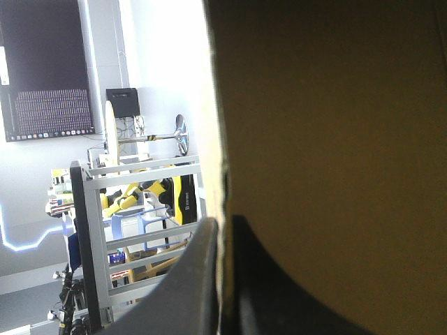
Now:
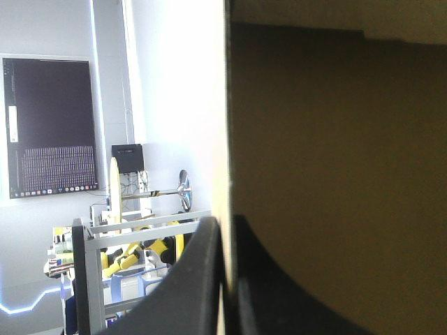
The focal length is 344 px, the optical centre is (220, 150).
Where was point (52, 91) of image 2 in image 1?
[40, 30]
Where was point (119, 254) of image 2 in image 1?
[118, 195]
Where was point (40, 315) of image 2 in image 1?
[45, 251]
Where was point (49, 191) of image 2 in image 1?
[46, 135]
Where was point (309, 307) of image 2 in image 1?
on the gripper
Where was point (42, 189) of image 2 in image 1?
[38, 133]
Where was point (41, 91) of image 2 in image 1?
[29, 31]
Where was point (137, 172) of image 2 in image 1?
[133, 117]
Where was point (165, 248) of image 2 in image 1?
[163, 190]
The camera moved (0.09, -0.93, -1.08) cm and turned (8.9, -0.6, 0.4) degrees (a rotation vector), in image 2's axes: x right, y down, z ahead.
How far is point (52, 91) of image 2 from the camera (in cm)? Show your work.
Same point in image 1: (40, 30)
Lens distortion: small
Corrected for the turn = (40, 30) rotated by (-8.9, 0.6, -0.4) degrees = (51, 89)
Parallax in y = 89 - 91 = -2 px, too small to triangulate
Depth by eye: about 443.7 cm
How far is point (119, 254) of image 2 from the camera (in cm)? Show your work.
Same point in image 1: (118, 195)
Lens distortion: small
Corrected for the turn = (118, 195) rotated by (-8.9, 0.6, -0.4) degrees = (119, 251)
Parallax in y = 251 - 254 = -3 px, too small to triangulate
Depth by eye: about 322.3 cm
